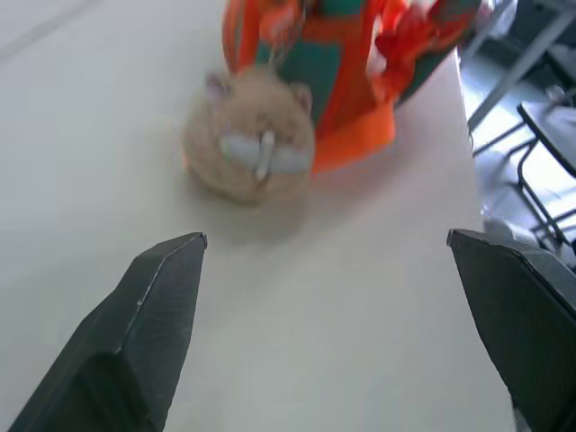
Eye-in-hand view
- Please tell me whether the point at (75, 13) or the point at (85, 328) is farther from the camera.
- The point at (75, 13) is more distant.
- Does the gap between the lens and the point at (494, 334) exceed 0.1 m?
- Nope.
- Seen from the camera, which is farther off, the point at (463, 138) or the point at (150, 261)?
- The more distant is the point at (463, 138).
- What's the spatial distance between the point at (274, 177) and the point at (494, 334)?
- Approximately 0.138 m.
